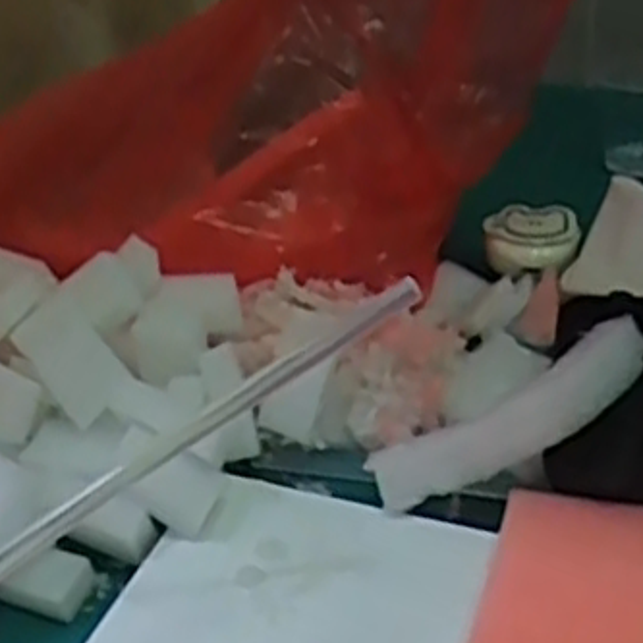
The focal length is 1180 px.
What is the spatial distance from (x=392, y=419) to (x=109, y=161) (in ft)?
0.595

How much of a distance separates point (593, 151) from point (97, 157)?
29.9 centimetres

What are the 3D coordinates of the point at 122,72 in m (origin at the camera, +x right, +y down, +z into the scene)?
(-0.092, -0.115, 0.540)

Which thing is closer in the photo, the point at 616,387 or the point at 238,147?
the point at 616,387

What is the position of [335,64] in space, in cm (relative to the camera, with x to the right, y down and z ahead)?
(0.6, -12.0, 54.8)

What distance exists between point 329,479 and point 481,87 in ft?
0.665

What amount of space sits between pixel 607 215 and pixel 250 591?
244mm

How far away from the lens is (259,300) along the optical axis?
0.520 meters

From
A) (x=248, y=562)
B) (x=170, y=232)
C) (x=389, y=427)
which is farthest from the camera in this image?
(x=170, y=232)

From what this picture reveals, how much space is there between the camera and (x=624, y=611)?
40.1 centimetres

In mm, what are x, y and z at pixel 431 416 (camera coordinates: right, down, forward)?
(46, 40, 501)

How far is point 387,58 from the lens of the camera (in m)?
0.545

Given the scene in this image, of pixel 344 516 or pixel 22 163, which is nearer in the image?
pixel 344 516

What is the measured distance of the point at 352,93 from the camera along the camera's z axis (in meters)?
0.547

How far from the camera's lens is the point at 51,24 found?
88.9cm

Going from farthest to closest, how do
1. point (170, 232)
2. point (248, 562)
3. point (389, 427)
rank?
point (170, 232) > point (389, 427) > point (248, 562)

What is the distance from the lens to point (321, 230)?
54.1 cm

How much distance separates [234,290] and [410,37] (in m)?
0.143

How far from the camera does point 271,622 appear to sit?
417mm

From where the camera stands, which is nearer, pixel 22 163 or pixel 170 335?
pixel 170 335

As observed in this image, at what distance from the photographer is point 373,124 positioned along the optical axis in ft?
1.809

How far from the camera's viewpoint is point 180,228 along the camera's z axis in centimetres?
54.8

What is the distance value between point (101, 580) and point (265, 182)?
194 millimetres
